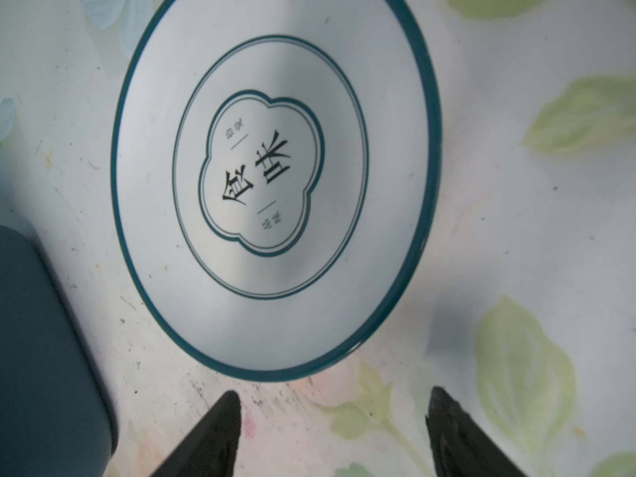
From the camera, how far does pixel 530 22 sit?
0.301 feet

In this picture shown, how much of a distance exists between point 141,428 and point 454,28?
0.945 ft

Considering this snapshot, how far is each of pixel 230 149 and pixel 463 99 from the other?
11.2 centimetres

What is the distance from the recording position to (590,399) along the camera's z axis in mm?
86

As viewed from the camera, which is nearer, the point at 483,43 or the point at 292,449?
the point at 483,43

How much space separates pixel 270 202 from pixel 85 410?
20.0 centimetres

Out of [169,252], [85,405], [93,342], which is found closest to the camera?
[169,252]

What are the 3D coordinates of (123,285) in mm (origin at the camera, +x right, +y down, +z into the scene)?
(-139, 32, 197)

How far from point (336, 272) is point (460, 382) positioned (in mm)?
66

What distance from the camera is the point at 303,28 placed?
12.7 cm

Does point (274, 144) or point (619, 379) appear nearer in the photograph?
point (619, 379)

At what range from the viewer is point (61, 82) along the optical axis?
0.219m

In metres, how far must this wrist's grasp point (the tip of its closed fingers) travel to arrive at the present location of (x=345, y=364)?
0.036

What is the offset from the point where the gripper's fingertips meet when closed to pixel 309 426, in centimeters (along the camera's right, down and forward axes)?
(-0.7, 3.7, 4.3)

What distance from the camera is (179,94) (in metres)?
0.156

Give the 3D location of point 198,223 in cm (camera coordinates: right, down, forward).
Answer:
(-6.9, -0.8, 16.0)

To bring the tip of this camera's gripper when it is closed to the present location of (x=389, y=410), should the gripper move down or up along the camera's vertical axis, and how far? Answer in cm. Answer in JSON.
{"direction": "down", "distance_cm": 1.8}

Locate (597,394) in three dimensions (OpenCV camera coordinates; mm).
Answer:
(96, 50, 85)

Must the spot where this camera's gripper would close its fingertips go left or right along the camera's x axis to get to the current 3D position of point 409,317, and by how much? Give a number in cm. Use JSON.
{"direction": "right", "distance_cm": 3.6}

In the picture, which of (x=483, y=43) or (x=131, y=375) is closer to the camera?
(x=483, y=43)

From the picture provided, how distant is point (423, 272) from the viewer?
11.0 centimetres

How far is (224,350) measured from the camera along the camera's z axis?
0.458 ft

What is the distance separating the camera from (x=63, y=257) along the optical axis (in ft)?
0.750

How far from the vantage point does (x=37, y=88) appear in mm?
234

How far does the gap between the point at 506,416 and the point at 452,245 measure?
0.211 feet

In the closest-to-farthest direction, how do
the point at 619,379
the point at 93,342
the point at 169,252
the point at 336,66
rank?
the point at 619,379 → the point at 336,66 → the point at 169,252 → the point at 93,342

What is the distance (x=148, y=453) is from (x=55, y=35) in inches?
11.86
